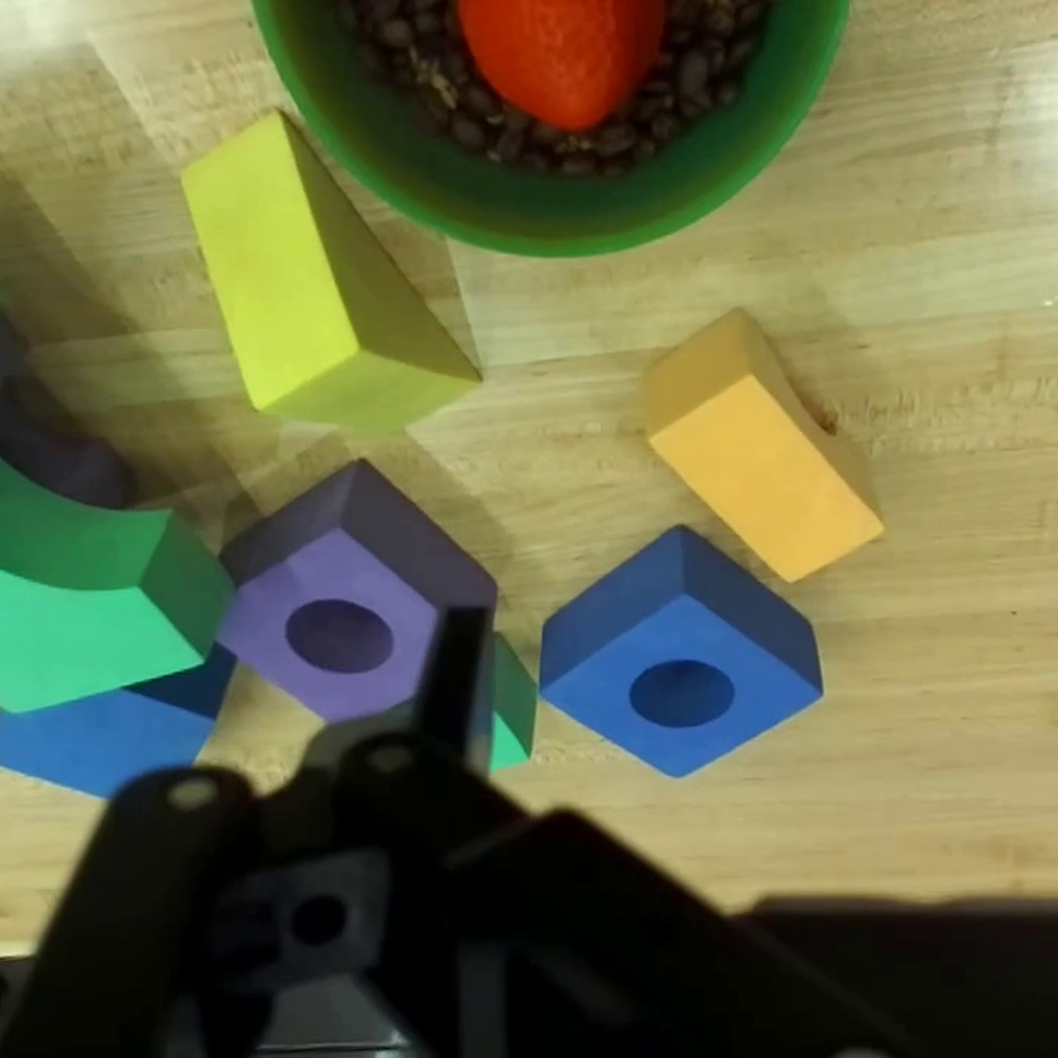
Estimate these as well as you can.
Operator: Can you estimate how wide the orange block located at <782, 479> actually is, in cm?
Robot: 4.0 centimeters
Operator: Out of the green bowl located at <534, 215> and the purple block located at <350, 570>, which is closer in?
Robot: the green bowl
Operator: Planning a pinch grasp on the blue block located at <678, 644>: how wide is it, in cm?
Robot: 8.4 centimeters
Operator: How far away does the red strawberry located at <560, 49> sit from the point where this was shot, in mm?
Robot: 214 millimeters
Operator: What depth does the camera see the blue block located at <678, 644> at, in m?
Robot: 0.368 meters
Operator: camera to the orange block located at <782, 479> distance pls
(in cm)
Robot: 32.0 centimeters
